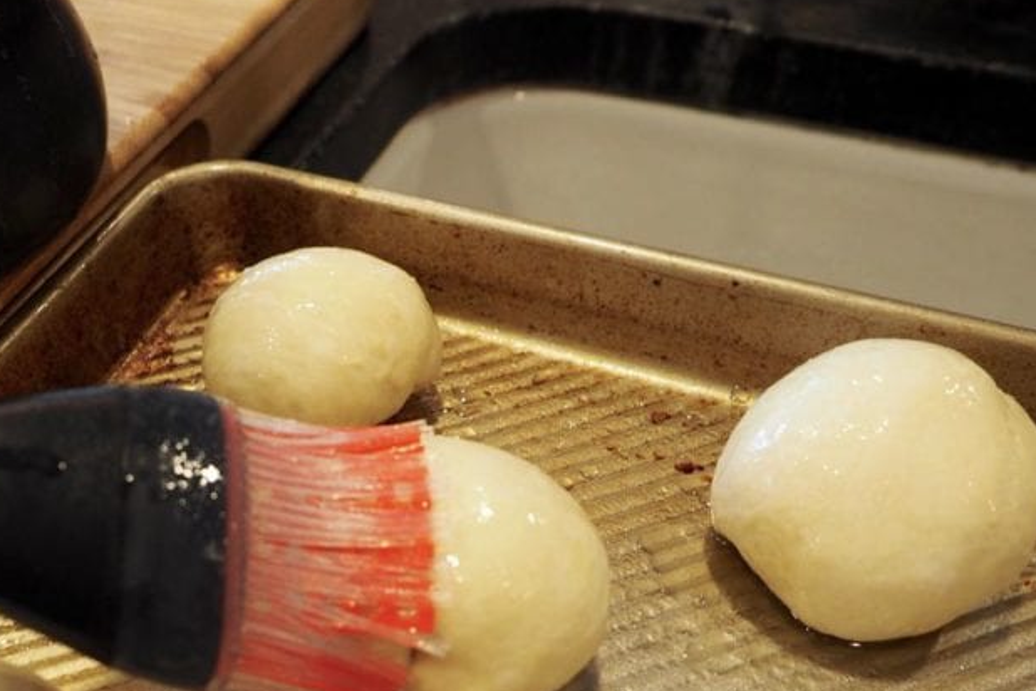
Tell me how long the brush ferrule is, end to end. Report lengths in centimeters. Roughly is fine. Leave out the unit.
4
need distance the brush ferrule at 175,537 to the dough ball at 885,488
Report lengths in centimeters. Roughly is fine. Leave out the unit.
11
